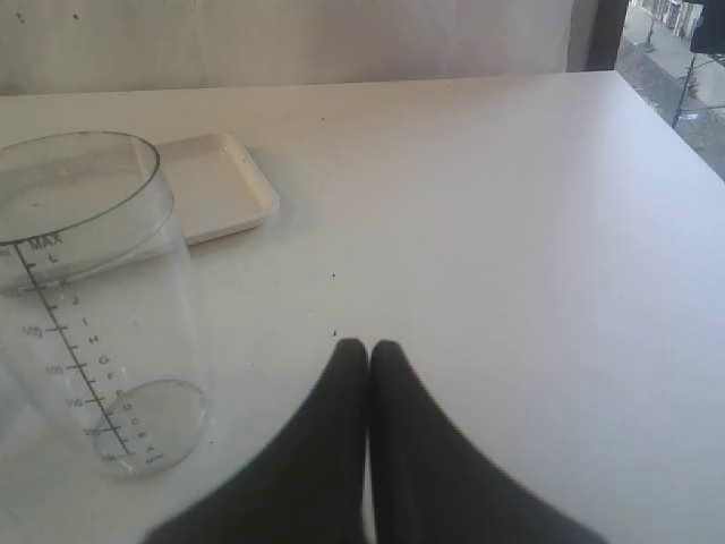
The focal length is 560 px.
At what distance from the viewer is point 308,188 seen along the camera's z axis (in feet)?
1.684

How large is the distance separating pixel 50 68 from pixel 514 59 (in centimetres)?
58.5

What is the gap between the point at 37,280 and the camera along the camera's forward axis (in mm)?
190

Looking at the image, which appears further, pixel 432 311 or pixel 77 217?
pixel 432 311

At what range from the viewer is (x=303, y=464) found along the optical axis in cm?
7.2

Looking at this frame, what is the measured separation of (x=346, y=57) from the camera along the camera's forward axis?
2.308 feet

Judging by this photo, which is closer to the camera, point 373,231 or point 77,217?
point 77,217

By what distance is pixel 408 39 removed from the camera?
0.690m

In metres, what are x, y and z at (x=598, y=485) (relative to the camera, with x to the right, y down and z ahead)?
(0.114, 0.115, 0.271)

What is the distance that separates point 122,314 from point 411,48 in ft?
1.889

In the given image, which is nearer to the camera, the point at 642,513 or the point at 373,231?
the point at 642,513

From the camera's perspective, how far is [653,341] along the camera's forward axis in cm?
34.3

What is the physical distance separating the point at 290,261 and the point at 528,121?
33.0 centimetres

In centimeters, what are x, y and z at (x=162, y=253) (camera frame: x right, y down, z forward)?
(-7.6, 0.3, 21.5)

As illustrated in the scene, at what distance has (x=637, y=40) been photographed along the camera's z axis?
264.8cm

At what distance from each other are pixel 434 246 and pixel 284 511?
37.9 centimetres

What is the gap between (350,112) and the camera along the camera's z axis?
2.135 feet
